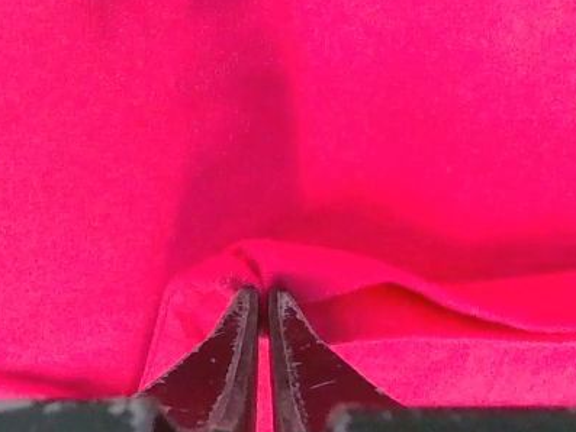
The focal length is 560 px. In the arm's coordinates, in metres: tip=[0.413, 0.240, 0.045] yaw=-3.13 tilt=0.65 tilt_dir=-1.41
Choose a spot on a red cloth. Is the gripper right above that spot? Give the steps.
Red cloth: pixel (427, 109)
Going straight down, the gripper lands at: (271, 276)
Error right in the picture: about 0.044 m
Error up in the picture: about 0.049 m
Picture right, in the arm's axes = (cos(yaw), sin(yaw)) = (cos(-3.13), sin(-3.13)) = (-1.000, -0.012)
Picture up, in the arm's axes = (-sin(yaw), cos(yaw)) = (0.012, -1.000)
Move = error right * picture right + error up * picture up = 0.044 * (-1.000, -0.012) + 0.049 * (0.012, -1.000) = (-0.043, -0.050) m
New position = tip + move = (0.413, 0.240) + (-0.043, -0.050) = (0.370, 0.190) m
Distance to move = sqrt((-0.043)^2 + (-0.050)^2) = 0.066 m
Lined up (within 0.02 m)? 0.066 >= 0.02, so no
